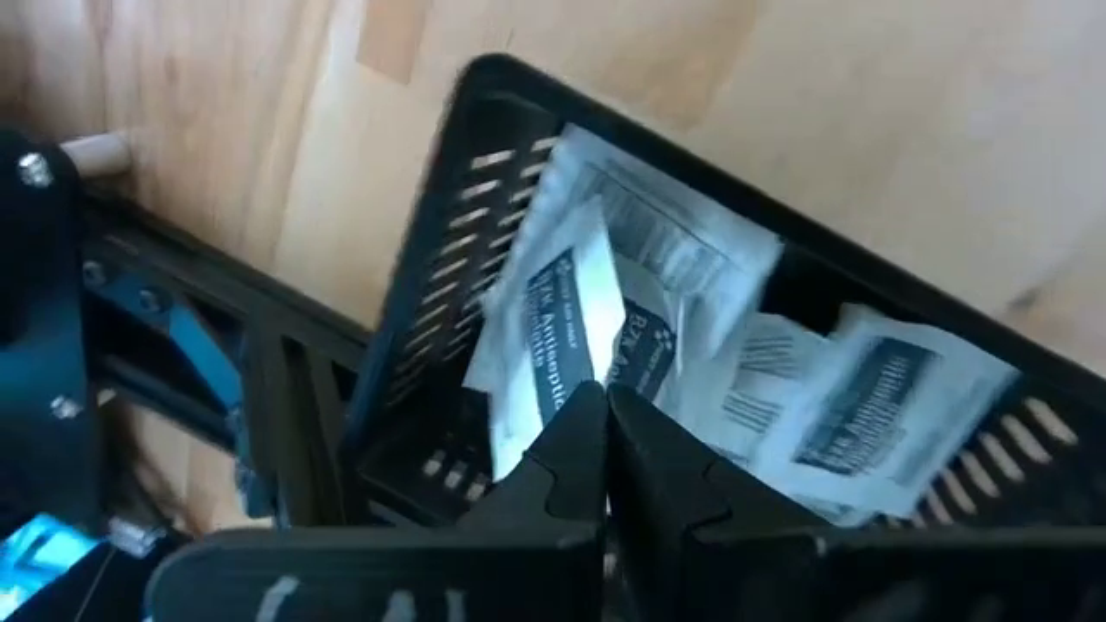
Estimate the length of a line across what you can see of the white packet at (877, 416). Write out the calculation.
True span ≈ 4.2 cm
Edges: (812, 375), (946, 461)
Apparent span = √((946 − 812)² + (461 − 375)²) = 159 px
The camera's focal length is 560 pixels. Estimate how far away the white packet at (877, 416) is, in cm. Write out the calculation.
Distance = focal length × true span ÷ apparent span = 560 × 4.2 ÷ 159 = 14.8 cm
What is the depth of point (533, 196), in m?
0.14
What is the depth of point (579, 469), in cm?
7.0
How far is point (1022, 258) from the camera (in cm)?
12.9
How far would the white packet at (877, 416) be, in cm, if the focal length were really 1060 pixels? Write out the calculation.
Distance = focal length × true span ÷ apparent span = 1060 × 4.2 ÷ 159 = 28.0 cm
